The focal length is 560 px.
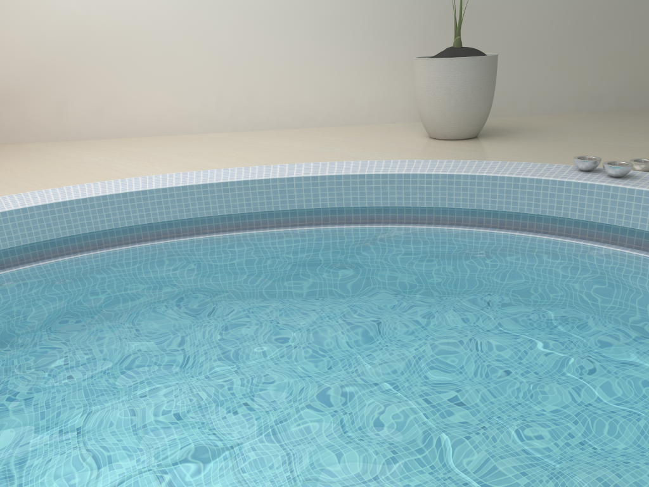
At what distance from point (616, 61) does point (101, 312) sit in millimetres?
5227

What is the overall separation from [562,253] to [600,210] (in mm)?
295

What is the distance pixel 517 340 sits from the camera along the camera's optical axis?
2.09 metres

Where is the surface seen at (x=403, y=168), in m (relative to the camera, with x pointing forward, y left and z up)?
(3.36, -0.47, 0.45)

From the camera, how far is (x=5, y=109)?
216 inches

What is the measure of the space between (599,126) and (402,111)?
1782 millimetres

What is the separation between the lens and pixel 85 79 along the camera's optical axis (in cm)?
540

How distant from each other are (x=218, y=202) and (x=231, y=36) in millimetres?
2606

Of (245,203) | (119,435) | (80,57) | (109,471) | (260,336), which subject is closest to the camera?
(109,471)

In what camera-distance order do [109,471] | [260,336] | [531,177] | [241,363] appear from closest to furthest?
[109,471] → [241,363] → [260,336] → [531,177]

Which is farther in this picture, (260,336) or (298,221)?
(298,221)

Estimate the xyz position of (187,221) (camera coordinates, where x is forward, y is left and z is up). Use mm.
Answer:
(3434, 838, 134)

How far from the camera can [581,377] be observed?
6.08ft

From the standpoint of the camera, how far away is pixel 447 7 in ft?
17.2

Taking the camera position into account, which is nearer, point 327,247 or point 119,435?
point 119,435

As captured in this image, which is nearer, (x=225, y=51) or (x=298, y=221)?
(x=298, y=221)

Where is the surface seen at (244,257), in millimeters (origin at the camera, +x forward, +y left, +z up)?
(3052, 435, -74)

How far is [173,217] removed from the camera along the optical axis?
3.31 m

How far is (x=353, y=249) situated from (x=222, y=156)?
182cm

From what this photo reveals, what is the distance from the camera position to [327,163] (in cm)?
361

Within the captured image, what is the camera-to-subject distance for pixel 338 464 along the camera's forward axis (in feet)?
5.04

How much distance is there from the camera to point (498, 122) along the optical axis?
5336 millimetres

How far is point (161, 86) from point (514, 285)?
163 inches
